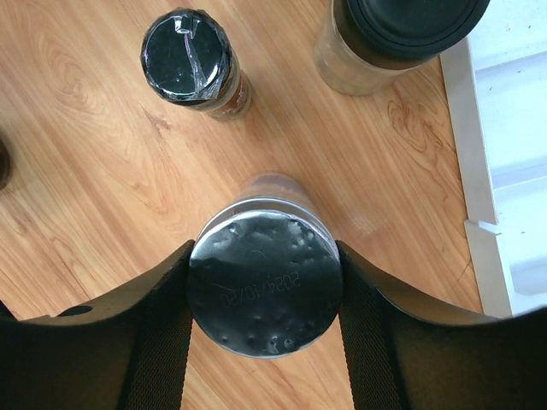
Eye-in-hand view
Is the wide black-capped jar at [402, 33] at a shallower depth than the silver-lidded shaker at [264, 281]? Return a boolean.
false
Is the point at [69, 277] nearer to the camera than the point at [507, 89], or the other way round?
the point at [507, 89]
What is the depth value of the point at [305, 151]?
approx. 25.4 cm
